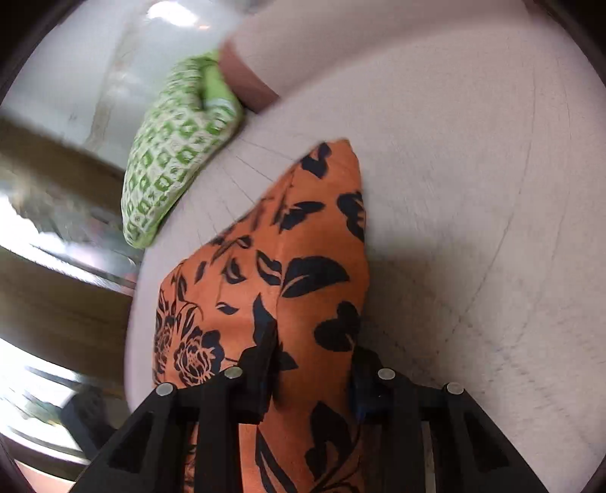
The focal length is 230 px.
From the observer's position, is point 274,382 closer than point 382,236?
Yes

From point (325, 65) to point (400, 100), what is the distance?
247 mm

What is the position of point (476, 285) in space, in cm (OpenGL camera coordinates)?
(9.8, -1.1, -11.0)

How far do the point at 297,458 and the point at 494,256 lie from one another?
0.147 meters

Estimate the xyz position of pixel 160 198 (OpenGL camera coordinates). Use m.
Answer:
(-0.365, 0.168, -0.476)

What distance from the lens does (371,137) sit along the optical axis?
209mm

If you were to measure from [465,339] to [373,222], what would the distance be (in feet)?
0.356

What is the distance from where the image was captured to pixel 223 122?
14.98 inches

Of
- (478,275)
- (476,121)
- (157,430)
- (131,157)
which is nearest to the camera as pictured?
(157,430)

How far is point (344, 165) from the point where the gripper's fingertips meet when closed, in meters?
0.106

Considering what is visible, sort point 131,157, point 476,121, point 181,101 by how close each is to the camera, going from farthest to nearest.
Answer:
1. point 131,157
2. point 181,101
3. point 476,121

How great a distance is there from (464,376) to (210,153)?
0.532 metres

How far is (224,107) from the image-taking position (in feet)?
1.251

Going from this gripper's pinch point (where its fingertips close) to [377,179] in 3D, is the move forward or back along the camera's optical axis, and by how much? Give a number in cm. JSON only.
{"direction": "forward", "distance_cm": 5.5}

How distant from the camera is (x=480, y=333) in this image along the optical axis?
0.100 m

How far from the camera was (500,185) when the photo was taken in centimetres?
11.7

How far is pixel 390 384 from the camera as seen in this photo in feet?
0.232

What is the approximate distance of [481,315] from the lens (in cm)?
10.3

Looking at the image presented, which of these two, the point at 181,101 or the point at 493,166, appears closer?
the point at 493,166

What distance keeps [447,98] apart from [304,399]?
0.278m

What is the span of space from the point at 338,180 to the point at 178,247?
15.80 inches

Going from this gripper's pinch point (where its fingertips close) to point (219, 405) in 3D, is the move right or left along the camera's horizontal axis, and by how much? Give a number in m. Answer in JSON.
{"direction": "left", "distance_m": 0.028}

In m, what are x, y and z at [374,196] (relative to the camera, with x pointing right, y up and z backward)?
(0.053, 0.058, -0.181)

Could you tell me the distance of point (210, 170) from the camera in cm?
47.5

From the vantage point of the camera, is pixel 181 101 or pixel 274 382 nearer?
pixel 274 382

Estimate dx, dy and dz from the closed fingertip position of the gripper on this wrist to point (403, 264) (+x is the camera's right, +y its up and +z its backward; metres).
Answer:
(0.062, 0.038, -0.017)

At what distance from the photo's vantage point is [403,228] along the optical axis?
156 mm
